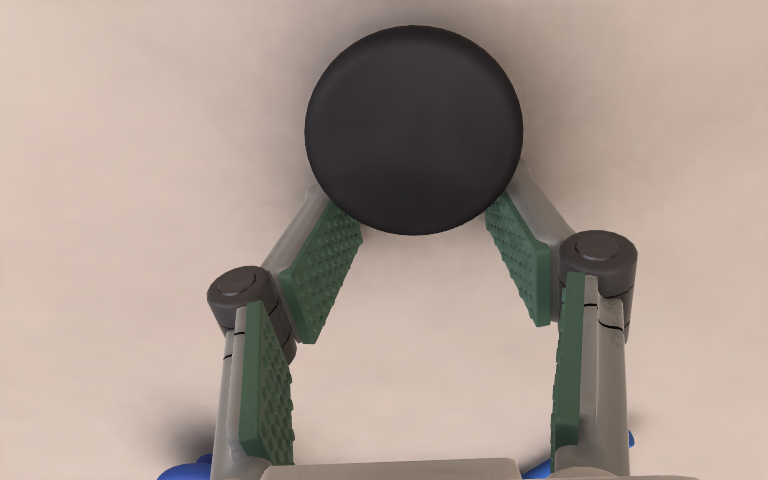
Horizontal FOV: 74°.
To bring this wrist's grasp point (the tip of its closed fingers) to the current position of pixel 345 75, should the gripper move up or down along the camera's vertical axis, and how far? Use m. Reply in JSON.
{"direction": "up", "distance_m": 0.032}

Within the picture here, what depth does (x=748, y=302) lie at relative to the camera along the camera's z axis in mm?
180

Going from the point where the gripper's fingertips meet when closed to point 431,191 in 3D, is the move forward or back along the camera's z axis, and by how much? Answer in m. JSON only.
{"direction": "back", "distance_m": 0.024}

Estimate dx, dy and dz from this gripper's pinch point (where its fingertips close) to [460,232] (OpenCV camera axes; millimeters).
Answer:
(15, 4, 15)

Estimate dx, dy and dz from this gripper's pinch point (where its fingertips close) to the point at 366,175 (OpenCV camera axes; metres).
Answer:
(-0.015, -0.010, -0.025)

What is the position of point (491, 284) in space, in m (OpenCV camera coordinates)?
(0.039, 0.016, 0.184)

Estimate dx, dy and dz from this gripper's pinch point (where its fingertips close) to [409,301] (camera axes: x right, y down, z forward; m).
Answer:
(-0.001, 0.030, 0.033)

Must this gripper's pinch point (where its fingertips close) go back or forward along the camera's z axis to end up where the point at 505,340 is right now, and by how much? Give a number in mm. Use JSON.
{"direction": "forward", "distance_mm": 41}

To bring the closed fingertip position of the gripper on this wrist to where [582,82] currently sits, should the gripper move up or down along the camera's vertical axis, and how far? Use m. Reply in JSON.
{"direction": "up", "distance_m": 0.037}

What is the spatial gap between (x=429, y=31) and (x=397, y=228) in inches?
2.04

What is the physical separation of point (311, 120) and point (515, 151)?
5.1cm

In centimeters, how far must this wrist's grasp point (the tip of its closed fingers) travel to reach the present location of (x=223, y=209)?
6.8

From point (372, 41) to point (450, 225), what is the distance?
0.171 ft

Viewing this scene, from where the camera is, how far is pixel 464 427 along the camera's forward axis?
0.231 m

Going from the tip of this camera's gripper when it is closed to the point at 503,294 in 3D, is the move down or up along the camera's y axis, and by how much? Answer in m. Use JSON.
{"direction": "down", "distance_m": 0.027}

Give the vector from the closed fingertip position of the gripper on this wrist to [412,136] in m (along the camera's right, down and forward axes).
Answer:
(-0.004, -0.019, -0.032)

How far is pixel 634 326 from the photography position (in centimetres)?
19.0

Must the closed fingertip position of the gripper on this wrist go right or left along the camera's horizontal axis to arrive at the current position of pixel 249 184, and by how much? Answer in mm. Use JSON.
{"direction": "left", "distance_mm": 55}

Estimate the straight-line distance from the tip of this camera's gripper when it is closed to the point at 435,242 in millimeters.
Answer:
20

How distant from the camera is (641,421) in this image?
0.722 feet
